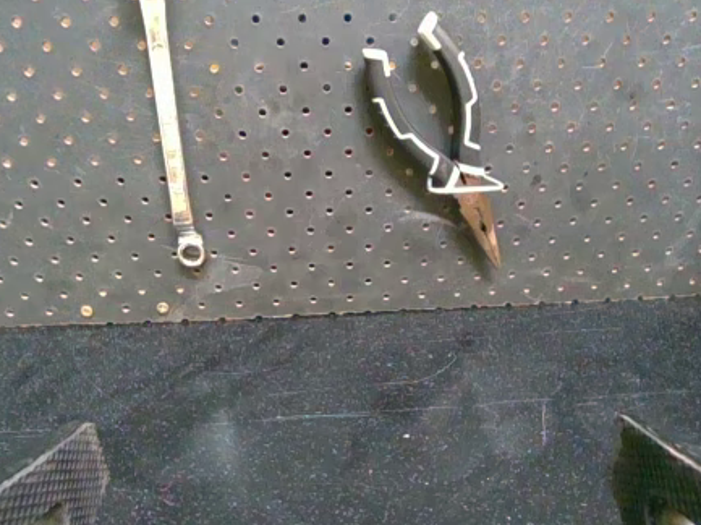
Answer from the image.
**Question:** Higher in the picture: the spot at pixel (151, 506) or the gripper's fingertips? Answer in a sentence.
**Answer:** The gripper's fingertips are higher in the picture.

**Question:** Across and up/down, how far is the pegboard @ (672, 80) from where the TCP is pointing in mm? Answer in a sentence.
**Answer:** In the plane normal to the approach direction, the tool must move to align with the pegboard by 188 mm right and 28 mm up.

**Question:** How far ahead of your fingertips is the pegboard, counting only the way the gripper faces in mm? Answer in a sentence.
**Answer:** Counting only the direction the gripper points, the pegboard is ahead of the jaw tips by 283 mm.

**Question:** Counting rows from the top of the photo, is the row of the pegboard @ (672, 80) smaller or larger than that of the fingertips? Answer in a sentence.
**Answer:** The row number is smaller for the pegboard @ (672, 80).

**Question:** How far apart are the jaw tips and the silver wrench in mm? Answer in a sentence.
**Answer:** The silver wrench lies roughly 266 mm from the fingertips.

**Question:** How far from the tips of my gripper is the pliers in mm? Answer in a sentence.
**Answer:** Distance from the claw tips to the pliers is estimated at 257 mm.

